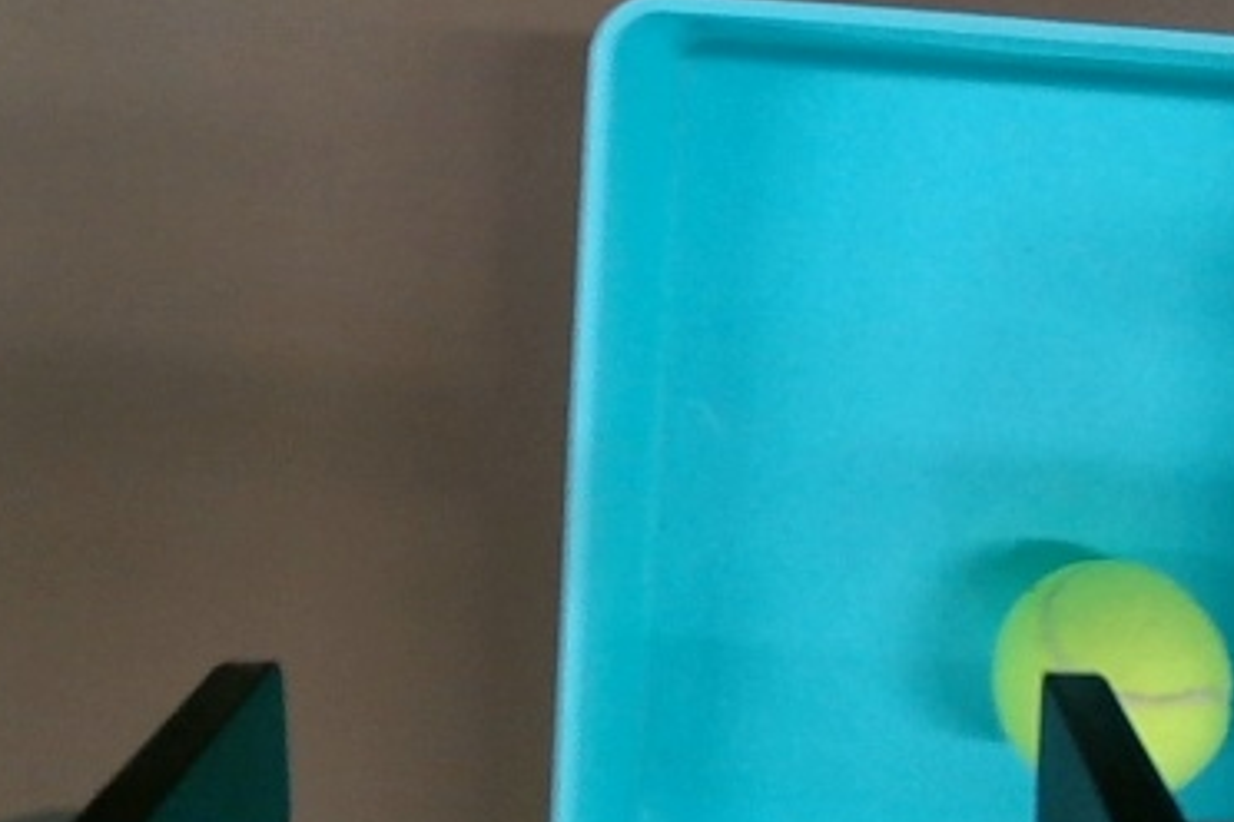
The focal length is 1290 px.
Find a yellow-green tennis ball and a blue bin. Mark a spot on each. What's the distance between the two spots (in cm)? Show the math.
Yellow-green tennis ball: at (1122, 624), depth ≈ 34.7 cm
Blue bin: at (966, 303), depth ≈ 38.5 cm
Gap across the image ≈ 9.3 cm
Depth gap = 38.5 - 34.7 = 3.8 cm
Straight-line distance = sqrt(gap across the image^2 + depth gap^2) = sqrt(9.3^2 + 3.8^2) = 10.0 cm
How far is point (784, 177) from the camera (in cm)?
37.9
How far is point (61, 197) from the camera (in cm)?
38.2
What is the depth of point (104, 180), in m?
0.381
